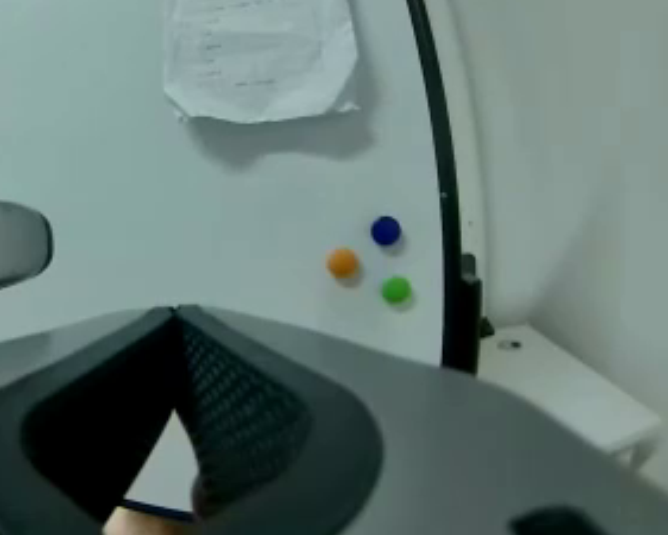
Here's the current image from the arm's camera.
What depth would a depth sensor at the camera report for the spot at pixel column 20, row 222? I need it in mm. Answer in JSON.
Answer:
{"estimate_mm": 77}
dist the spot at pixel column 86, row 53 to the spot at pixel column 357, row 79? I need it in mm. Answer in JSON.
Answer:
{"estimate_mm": 324}
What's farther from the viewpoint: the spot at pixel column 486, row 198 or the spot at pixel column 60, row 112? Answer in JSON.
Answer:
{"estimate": "spot at pixel column 486, row 198"}
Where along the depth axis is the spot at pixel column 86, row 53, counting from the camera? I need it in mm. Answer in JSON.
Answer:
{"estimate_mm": 300}
